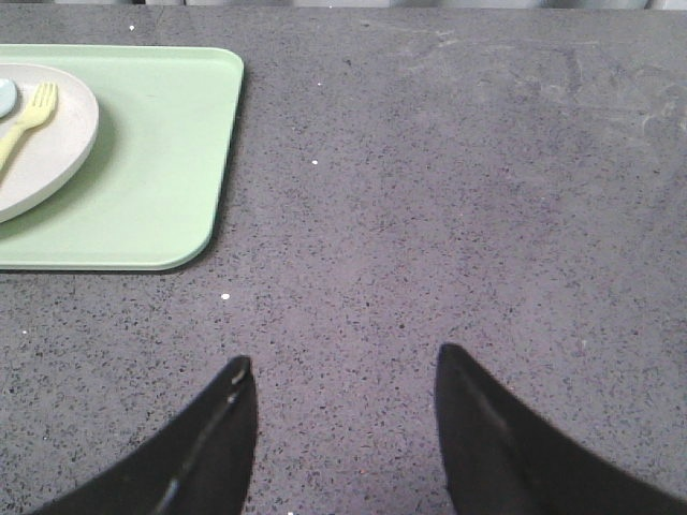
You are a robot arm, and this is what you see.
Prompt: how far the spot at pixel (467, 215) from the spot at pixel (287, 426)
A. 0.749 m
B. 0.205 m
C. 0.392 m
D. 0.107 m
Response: B

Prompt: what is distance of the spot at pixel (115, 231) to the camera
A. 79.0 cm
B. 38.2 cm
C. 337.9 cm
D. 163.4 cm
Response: B

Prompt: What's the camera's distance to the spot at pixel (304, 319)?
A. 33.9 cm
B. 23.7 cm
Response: A

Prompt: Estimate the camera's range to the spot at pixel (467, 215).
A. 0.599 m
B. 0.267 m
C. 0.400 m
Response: C

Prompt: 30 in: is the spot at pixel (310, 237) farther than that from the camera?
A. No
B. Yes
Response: A

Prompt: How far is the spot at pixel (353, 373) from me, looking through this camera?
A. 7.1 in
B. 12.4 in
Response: B

